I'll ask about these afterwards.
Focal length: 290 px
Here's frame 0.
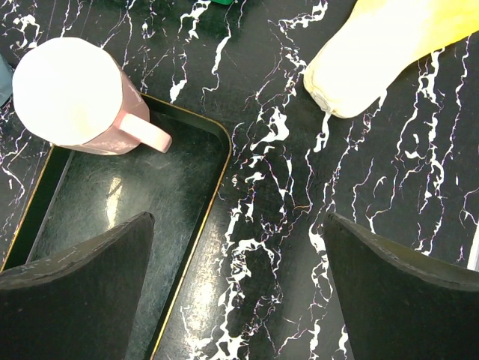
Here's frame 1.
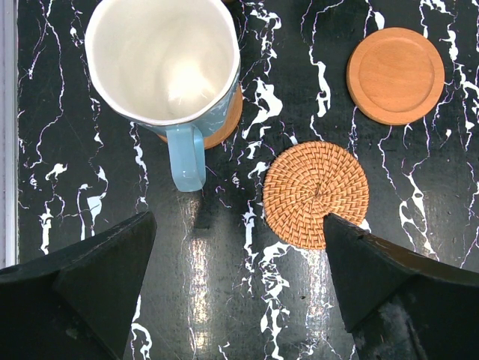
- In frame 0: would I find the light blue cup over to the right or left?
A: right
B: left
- B
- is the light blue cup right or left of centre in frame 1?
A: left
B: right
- A
